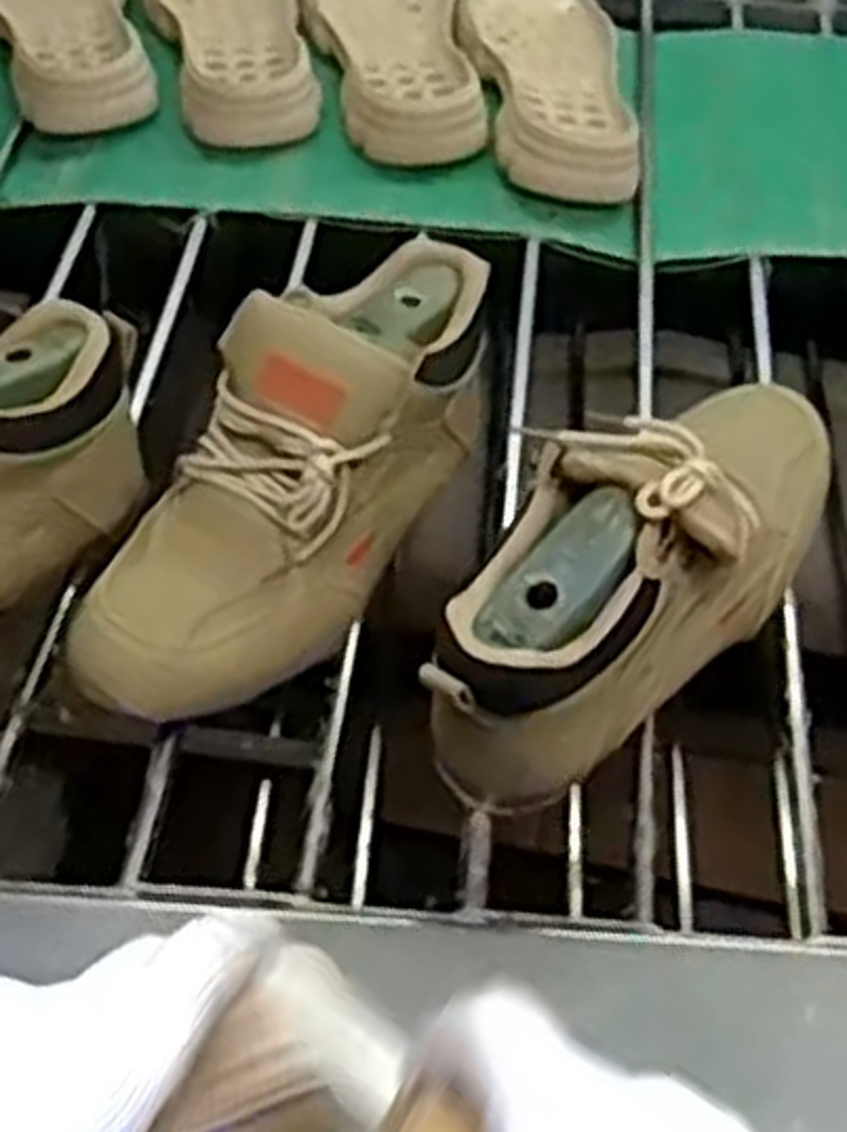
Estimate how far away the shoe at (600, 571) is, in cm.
64.8
